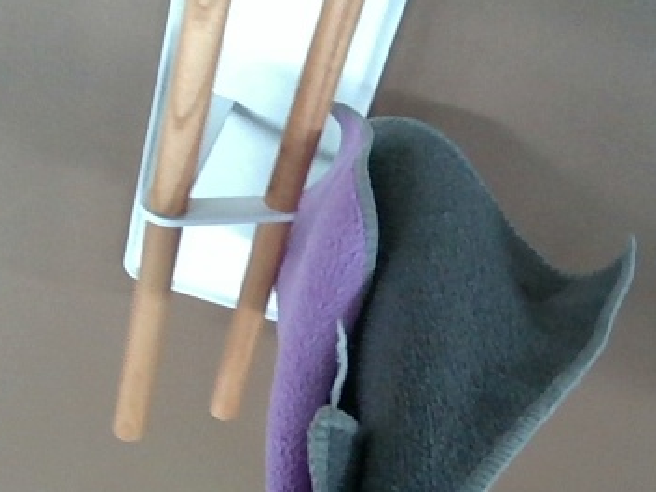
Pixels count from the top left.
Does the camera see pixel (338, 75) from a shorter distance than pixel (517, 397)?
A: No
B: Yes
A: No
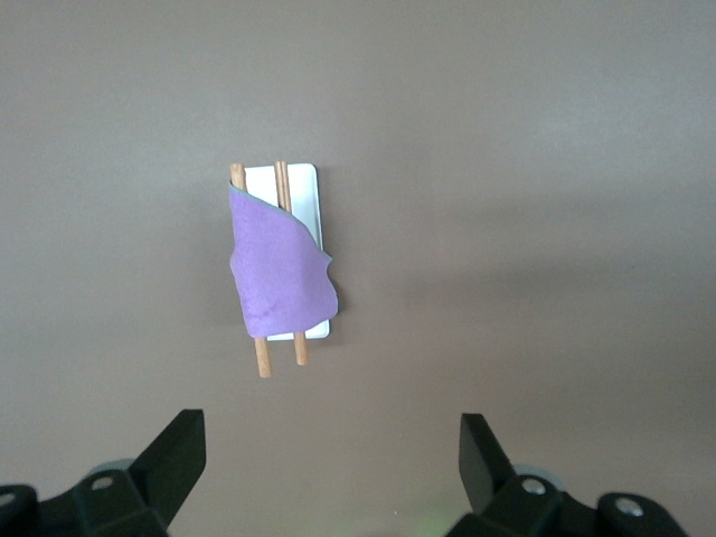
Does the camera see pixel (470, 442) from a shorter distance than pixel (459, 103)?
A: Yes
B: No
A: Yes
